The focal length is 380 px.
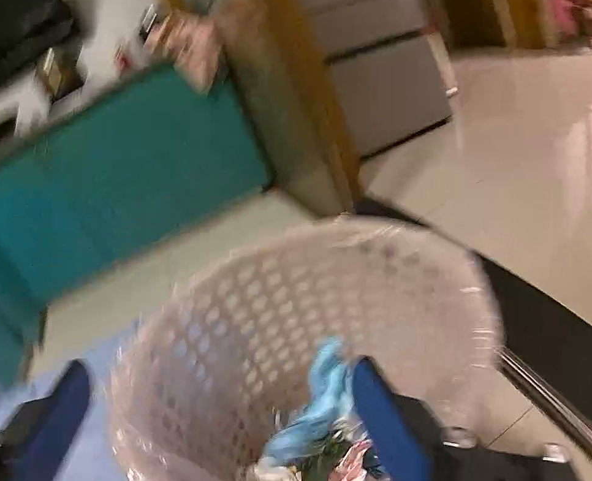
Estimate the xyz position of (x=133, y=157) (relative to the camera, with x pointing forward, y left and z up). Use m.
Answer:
(1.486, 0.683, 0.368)

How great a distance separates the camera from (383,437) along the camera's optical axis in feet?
0.308

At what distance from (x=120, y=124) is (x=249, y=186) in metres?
0.653

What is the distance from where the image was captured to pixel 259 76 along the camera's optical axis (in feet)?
3.962

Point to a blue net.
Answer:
[322,405]

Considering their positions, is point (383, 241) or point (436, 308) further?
point (383, 241)

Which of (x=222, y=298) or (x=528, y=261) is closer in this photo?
(x=222, y=298)

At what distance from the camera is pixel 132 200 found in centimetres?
155.0

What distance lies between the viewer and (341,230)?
346 millimetres

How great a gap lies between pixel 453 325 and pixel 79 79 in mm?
1827

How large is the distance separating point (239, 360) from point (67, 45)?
2034 mm

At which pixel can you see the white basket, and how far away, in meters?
(309, 319), 0.389 meters

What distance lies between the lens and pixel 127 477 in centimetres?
17.2

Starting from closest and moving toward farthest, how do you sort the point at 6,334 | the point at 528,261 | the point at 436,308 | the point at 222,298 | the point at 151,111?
the point at 436,308 < the point at 222,298 < the point at 528,261 < the point at 6,334 < the point at 151,111

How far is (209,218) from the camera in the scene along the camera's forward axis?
5.669ft

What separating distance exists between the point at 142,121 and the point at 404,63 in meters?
1.242

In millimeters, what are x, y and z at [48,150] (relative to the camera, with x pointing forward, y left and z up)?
(1319, 1025, 405)

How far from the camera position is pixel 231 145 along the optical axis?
5.399ft

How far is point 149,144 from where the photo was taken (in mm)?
1496
